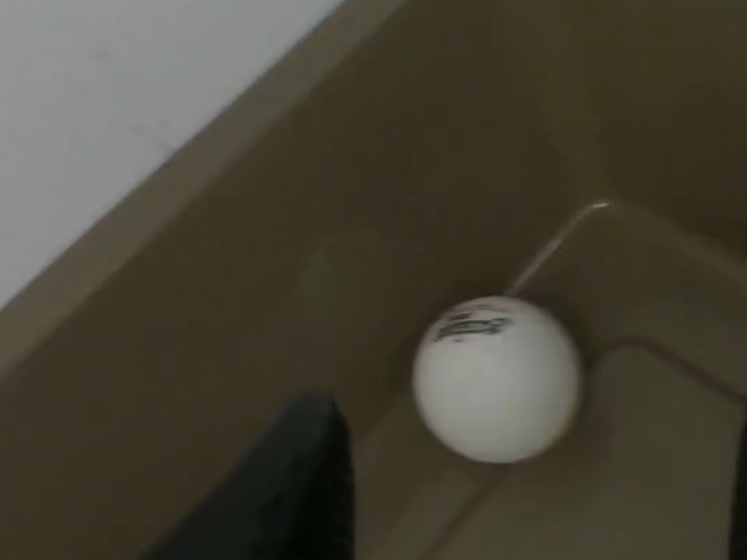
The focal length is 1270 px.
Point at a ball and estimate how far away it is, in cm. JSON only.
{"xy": [498, 371], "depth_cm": 28.8}
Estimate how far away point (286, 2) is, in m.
0.305
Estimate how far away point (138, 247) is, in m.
0.263
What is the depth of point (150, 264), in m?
0.266
